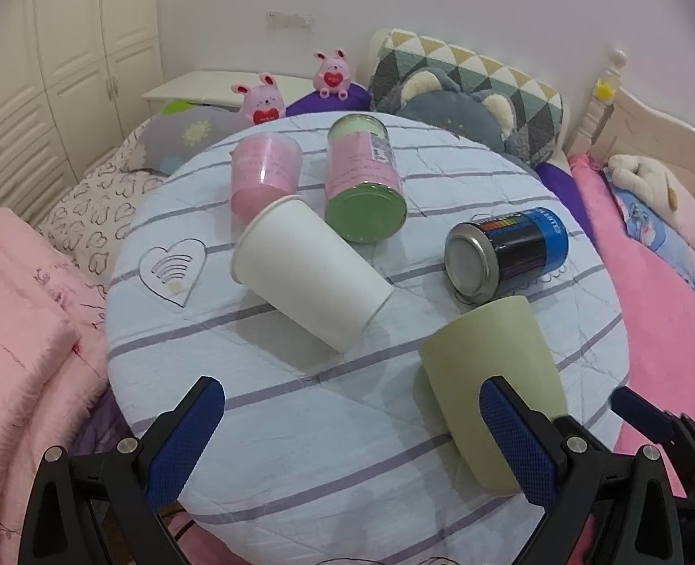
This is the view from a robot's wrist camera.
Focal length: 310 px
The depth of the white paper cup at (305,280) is 17.1cm.
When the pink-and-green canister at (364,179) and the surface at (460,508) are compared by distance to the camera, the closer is the surface at (460,508).
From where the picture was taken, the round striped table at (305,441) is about 16.3cm away.
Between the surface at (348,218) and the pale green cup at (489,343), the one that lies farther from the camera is the surface at (348,218).
